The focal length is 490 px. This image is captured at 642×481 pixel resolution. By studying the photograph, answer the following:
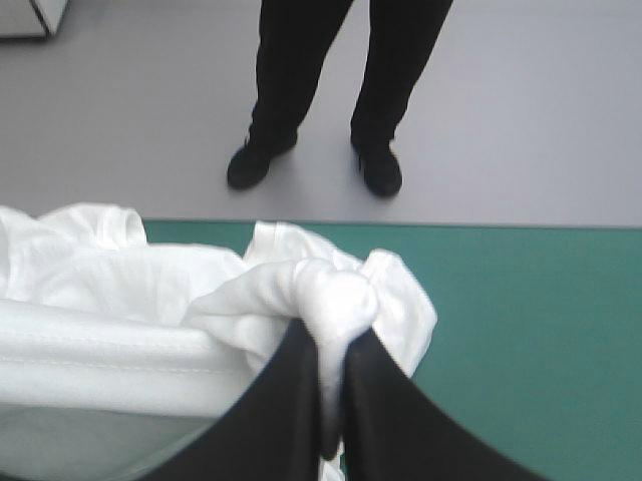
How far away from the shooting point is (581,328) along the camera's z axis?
41.4 centimetres

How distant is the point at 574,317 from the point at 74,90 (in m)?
1.19

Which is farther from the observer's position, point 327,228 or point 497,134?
point 497,134

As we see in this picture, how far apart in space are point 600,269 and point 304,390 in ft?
1.45

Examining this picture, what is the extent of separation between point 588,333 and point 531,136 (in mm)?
816

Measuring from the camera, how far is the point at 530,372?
1.282 ft

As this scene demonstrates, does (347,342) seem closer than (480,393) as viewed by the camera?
Yes

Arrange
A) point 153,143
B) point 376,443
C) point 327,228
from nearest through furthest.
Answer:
1. point 376,443
2. point 327,228
3. point 153,143

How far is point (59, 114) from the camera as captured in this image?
1165mm

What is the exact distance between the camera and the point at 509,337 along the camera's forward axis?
408mm

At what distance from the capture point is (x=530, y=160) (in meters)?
1.10

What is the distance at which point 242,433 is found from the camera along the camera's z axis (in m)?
0.07

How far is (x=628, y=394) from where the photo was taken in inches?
15.03

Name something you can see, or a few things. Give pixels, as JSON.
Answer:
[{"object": "T-shirt", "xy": [100, 291]}, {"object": "cover", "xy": [403, 311]}]

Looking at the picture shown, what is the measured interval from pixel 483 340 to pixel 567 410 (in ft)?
0.25

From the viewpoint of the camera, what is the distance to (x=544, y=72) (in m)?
1.25

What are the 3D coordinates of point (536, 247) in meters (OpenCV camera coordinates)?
(0.199, 0.027, 0.460)

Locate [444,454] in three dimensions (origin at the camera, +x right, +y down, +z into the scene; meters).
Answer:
(0.016, 0.030, 0.063)
